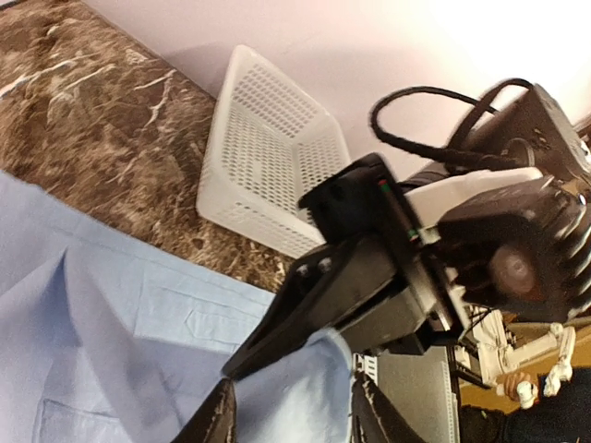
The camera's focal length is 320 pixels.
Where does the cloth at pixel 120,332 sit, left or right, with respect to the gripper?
That's left.
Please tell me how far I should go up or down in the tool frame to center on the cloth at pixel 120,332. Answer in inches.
It's 4.1 in down.
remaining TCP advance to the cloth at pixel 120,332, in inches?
That'd be 4.9 in.
